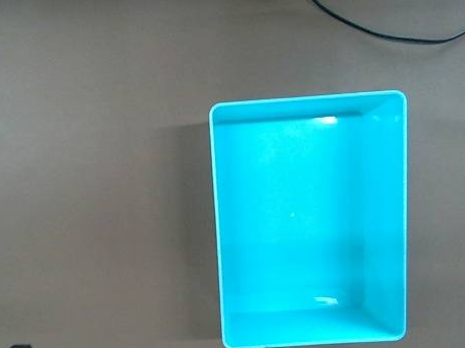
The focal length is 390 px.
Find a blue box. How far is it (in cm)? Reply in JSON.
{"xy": [310, 168], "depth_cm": 58.7}
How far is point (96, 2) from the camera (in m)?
0.57
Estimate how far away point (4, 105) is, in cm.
58.8
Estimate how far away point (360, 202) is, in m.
0.59
